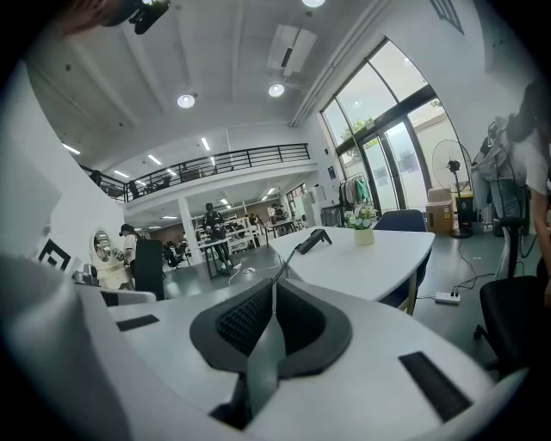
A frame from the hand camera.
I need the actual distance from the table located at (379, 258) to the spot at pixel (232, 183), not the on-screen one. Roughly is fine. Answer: About 4.46 m.
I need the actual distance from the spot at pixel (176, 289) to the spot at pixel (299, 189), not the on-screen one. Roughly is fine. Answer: About 5.83 m.
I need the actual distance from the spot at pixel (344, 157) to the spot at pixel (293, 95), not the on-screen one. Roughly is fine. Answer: About 3.32 m.
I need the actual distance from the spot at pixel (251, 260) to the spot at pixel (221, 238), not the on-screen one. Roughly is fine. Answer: About 0.92 m.
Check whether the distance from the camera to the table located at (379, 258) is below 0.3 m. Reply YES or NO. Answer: NO.
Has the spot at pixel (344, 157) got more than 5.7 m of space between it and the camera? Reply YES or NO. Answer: NO.
